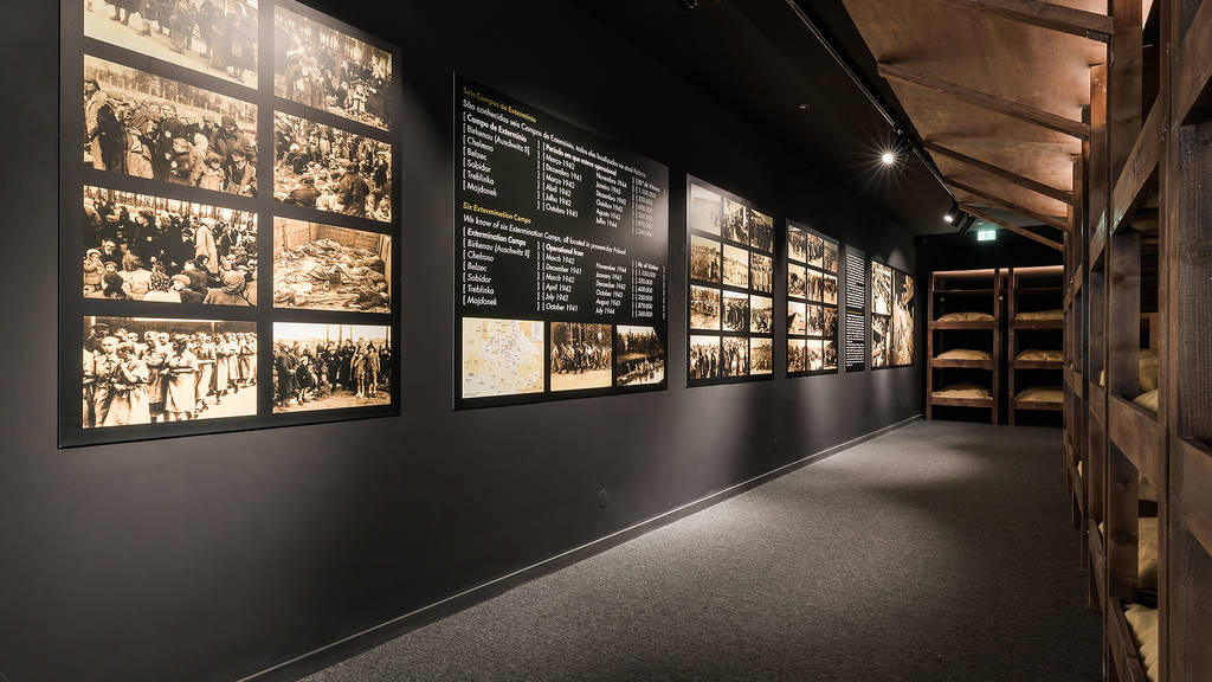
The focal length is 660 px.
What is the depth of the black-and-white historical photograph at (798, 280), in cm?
659.0
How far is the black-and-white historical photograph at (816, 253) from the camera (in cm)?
703.9
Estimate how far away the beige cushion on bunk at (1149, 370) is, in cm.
174.9
